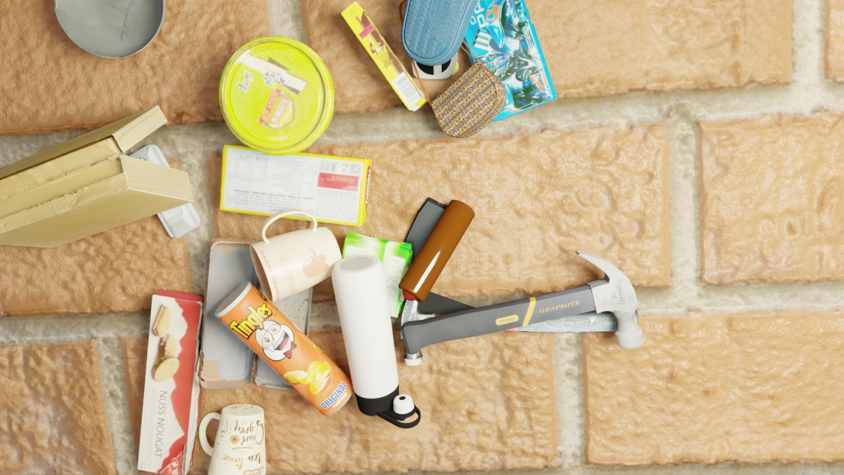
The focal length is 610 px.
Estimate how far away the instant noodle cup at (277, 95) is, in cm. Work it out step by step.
Edge pixels: (276, 36), (276, 154)
Actual size across the view ≈ 15.5 cm
Size in pixels = 154 - 36 = 118 px
Depth = focal length × actual size / size in pixels = 610 × 15.5 / 118 = 80.1 cm
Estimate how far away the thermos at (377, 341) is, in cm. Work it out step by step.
Edge pixels: (352, 256), (397, 426)
Actual size across the view ≈ 23.6 cm
Size in pixels = √((397 - 352)² + (426 - 256)²) = 176 px
Depth = focal length × actual size / size in pixels = 610 × 23.6 / 176 = 81.8 cm
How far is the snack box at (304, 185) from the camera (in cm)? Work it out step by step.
Edge pixels: (221, 177), (368, 193)
Actual size across the view ≈ 20.4 cm
Size in pixels = √((368 - 221)² + (193 - 177)²) = 148 px
Depth = focal length × actual size / size in pixels = 610 × 20.4 / 148 = 84.1 cm
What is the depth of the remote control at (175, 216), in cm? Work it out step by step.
Edge pixels: (141, 147), (187, 233)
Actual size across the view ≈ 13.8 cm
Size in pixels = √((187 - 141)² + (233 - 147)²) = 98 px
Depth = focal length × actual size / size in pixels = 610 × 13.8 / 98 = 85.9 cm
